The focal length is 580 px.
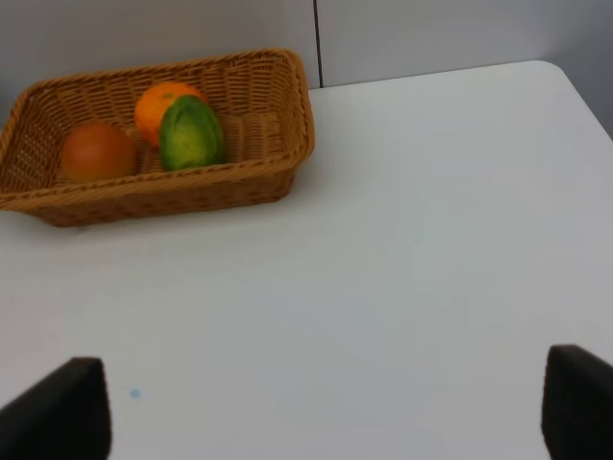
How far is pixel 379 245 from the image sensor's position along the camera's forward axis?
1.658 ft

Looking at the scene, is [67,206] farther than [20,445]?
Yes

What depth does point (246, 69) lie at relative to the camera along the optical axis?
632mm

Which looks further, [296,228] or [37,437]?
[296,228]

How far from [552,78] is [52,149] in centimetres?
55.1

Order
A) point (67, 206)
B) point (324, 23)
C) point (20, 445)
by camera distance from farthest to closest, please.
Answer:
point (324, 23), point (67, 206), point (20, 445)

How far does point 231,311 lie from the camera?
0.472m

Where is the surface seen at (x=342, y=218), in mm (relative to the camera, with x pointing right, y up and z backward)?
(34, 14, -534)

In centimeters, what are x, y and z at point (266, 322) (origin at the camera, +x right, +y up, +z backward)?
(-3.1, -7.1, -46.0)

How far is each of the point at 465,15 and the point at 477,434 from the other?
17.57 inches

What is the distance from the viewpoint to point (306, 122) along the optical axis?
536 mm

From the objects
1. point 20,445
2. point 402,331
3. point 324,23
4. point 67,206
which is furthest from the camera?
point 324,23

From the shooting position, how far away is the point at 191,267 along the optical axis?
51.0cm

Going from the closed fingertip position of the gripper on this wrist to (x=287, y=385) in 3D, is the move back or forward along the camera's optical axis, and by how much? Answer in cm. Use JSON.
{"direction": "forward", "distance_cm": 30.0}

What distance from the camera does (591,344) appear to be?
1.371 feet

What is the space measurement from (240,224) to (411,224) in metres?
0.158

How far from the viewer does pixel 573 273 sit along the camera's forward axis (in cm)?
46.3

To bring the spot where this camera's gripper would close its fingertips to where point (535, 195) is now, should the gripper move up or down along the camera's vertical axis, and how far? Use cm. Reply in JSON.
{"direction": "up", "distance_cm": 6.4}

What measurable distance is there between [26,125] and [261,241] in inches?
10.82

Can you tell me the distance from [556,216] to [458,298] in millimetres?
128

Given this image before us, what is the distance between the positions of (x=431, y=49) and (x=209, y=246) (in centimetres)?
34.5

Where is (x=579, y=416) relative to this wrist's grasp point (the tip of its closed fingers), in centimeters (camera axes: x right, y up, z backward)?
(4.5, -0.2, 1.4)

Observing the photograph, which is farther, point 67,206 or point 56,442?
point 67,206

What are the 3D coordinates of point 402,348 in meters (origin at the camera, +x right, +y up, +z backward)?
(0.072, -0.086, -0.432)

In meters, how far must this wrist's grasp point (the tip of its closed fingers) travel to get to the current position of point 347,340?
0.327

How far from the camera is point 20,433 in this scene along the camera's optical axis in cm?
8.7

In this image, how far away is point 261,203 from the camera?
21.90 inches
